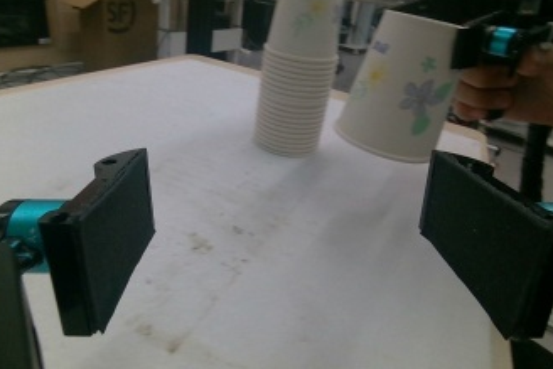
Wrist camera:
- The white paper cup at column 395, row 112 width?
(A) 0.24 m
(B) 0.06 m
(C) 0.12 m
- B
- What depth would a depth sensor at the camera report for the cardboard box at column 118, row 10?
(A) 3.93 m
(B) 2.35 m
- B
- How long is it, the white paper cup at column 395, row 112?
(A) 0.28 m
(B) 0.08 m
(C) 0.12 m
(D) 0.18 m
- B
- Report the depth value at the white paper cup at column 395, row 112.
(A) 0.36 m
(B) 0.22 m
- B
